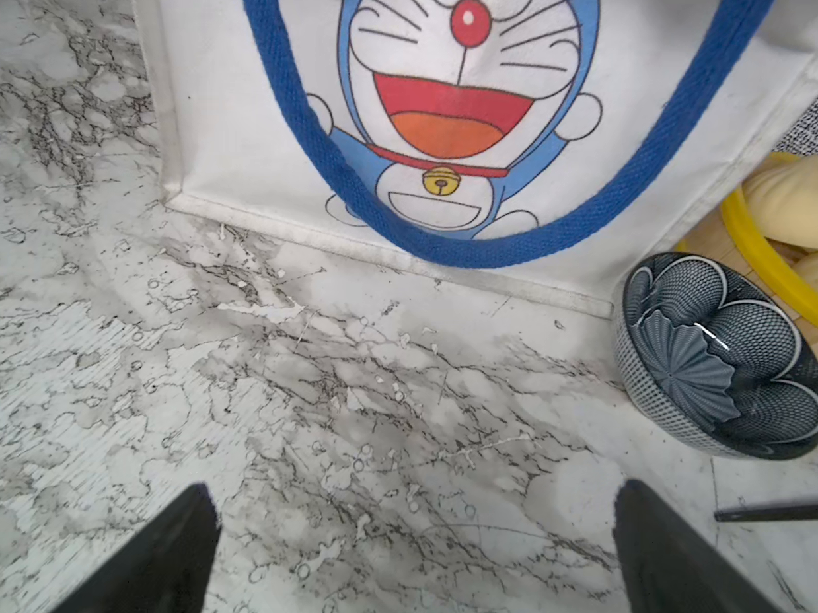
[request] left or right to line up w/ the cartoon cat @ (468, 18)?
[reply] Right
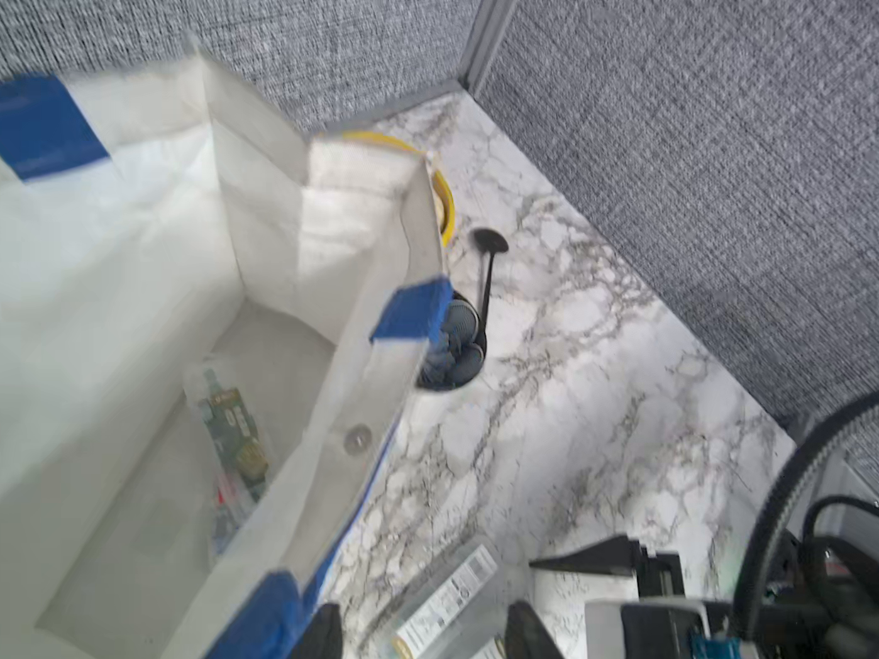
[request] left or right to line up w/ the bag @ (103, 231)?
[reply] Left
